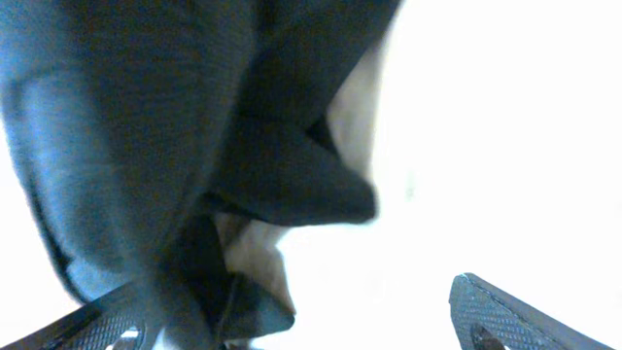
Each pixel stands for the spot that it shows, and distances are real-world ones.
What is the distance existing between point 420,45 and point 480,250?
11.2 cm

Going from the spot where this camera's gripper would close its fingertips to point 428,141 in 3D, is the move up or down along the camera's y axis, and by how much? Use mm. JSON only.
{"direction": "up", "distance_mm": 52}

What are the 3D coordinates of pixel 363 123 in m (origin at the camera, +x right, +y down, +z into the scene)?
(0.034, -0.030, 0.192)

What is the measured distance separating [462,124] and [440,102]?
1.6cm

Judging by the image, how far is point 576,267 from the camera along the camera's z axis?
0.134 meters

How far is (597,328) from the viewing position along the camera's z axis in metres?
0.131

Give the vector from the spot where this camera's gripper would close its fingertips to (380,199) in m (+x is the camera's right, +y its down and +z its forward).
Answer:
(0.043, -0.019, 0.092)

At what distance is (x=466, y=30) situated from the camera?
15.8 cm

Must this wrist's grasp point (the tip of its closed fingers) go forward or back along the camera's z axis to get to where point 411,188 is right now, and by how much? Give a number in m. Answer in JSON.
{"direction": "forward", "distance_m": 0.082}

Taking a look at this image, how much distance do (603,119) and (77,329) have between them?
0.614 ft

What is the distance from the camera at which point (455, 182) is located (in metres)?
0.163

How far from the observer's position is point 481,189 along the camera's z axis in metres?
0.156

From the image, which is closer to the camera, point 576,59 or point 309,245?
point 576,59

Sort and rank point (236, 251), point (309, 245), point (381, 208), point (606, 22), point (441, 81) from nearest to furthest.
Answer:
point (606, 22) < point (441, 81) < point (381, 208) < point (309, 245) < point (236, 251)

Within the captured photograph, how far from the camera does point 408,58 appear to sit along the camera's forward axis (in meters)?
0.175

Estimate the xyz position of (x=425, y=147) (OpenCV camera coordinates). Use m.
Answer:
(0.064, -0.014, 0.172)

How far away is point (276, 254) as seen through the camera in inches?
9.24

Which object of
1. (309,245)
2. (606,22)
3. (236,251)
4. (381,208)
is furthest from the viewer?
(236,251)

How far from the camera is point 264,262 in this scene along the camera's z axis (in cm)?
24.2

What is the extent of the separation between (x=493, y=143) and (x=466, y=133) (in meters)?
0.013

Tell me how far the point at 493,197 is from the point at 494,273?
1.46 inches

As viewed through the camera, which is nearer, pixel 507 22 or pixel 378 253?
pixel 507 22

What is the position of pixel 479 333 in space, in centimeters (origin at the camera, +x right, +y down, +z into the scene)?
(4.5, 4.2, 8.1)

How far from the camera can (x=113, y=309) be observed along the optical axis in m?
0.071

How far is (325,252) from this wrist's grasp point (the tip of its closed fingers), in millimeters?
118

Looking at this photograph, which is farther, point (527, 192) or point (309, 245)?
point (309, 245)
